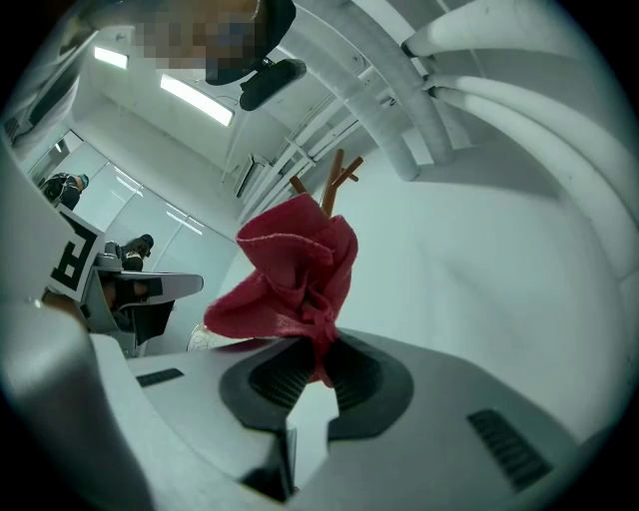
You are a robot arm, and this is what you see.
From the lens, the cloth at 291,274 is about 99 millimetres away.
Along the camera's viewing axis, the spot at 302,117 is 1503 millimetres out.
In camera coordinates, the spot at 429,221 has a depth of 515 millimetres.
